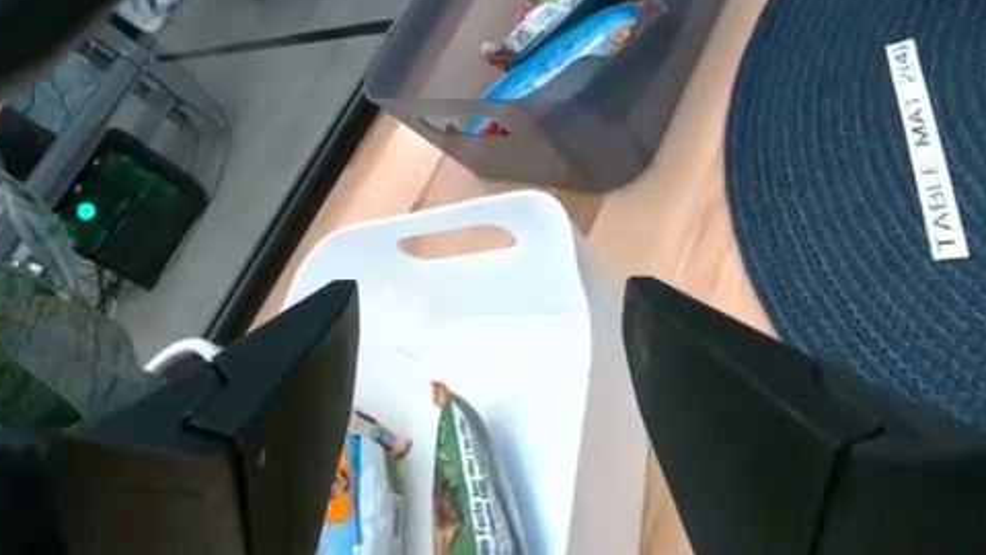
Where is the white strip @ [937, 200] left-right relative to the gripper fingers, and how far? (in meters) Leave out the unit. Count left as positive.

-0.161

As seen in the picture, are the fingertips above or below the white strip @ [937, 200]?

below

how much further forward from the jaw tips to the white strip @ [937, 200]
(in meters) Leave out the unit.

0.115

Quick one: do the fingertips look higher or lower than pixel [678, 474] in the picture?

higher

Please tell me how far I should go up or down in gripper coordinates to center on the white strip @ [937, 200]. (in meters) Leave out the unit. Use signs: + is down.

0.022

